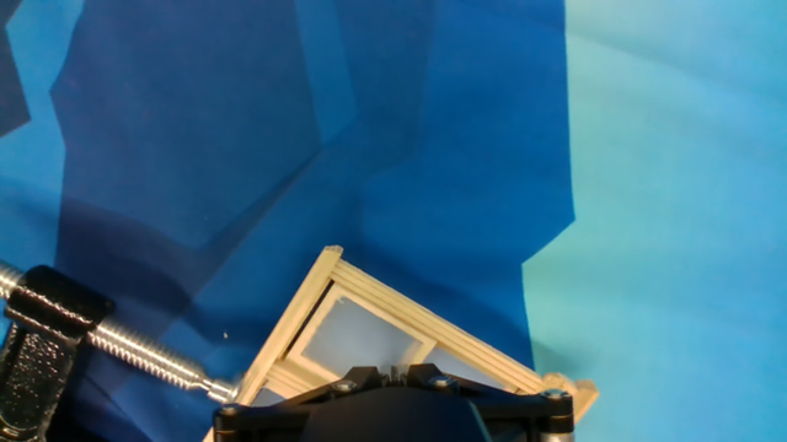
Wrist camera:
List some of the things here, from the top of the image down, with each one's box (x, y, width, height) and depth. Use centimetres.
- wooden window frame: [236, 246, 363, 175], 27.6 cm
- black metal clamp: [0, 266, 114, 176], 25.1 cm

